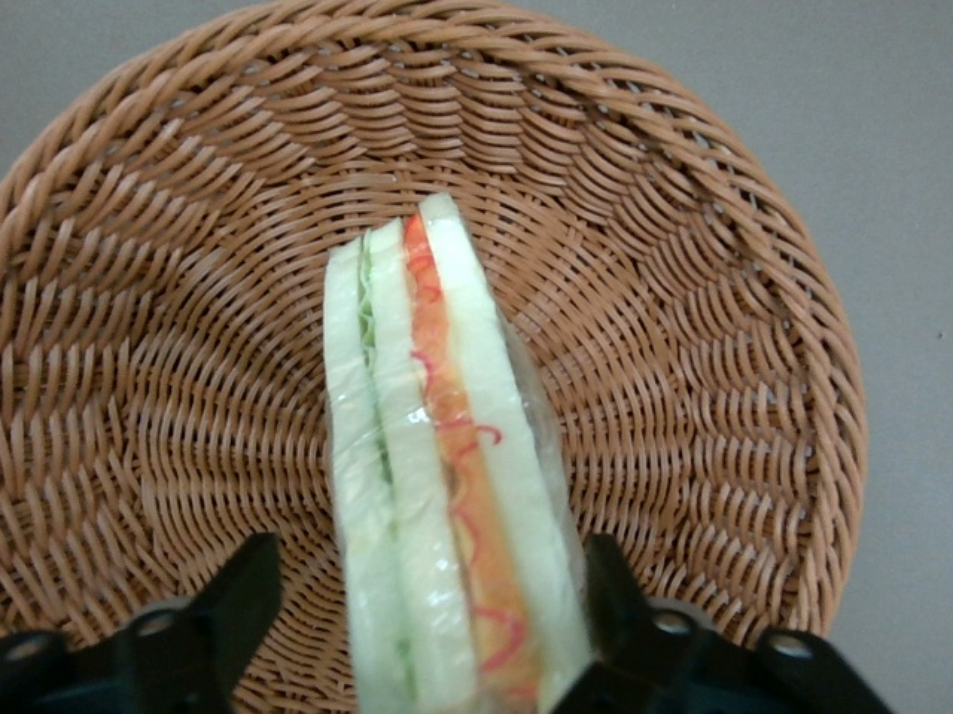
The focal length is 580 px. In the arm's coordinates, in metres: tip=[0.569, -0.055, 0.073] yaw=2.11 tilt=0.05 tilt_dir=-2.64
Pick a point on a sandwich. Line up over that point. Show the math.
Sandwich: at (440, 490)
Spot straight below the gripper: (437, 549)
Error right in the image ≈ 0.004 m
Error up in the image ≈ 0.029 m
Image right, in the arm's axes = (cos(yaw), sin(yaw)) = (cos(2.11), sin(2.11)) = (-0.513, 0.858)
Image up, in the arm's axes = (-sin(yaw), cos(yaw)) = (-0.858, -0.513)
Move = error right · image right + error up · image up = 0.004 · (-0.513, 0.858) + 0.029 · (-0.858, -0.513) = (-0.027, -0.011) m
Target = tip + move = (0.569, -0.055) + (-0.027, -0.011) = (0.542, -0.066) m
Distance to move = √((-0.027)² + (-0.011)²) = 0.029 m
Already lined up (within 0.02 m)? 0.029 ≥ 0.02, so no
